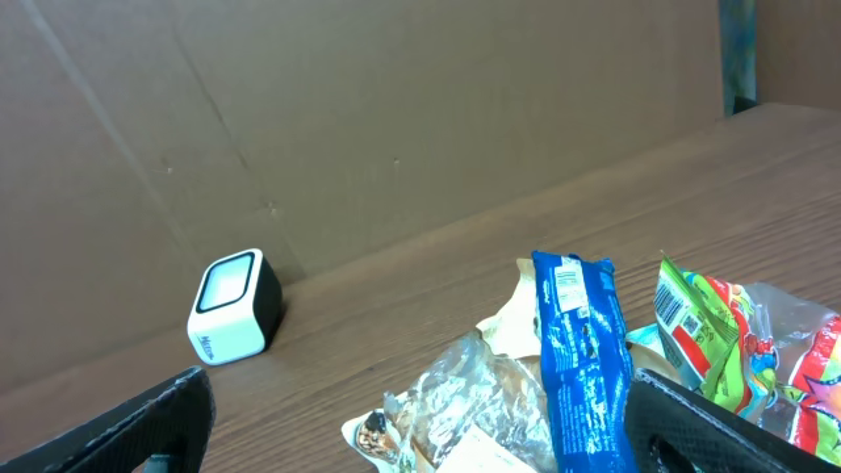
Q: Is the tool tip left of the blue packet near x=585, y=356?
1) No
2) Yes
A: 2)
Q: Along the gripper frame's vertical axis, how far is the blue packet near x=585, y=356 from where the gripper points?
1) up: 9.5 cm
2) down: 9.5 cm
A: 2)
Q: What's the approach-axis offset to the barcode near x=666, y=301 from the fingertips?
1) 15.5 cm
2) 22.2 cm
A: 1)
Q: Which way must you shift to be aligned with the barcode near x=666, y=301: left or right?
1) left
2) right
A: 2)
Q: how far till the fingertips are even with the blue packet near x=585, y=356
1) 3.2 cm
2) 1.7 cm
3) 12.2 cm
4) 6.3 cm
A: 3)
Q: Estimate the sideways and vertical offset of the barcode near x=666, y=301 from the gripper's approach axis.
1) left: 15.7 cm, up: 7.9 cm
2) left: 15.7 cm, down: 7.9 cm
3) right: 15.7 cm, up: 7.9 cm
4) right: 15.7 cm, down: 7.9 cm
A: 4)
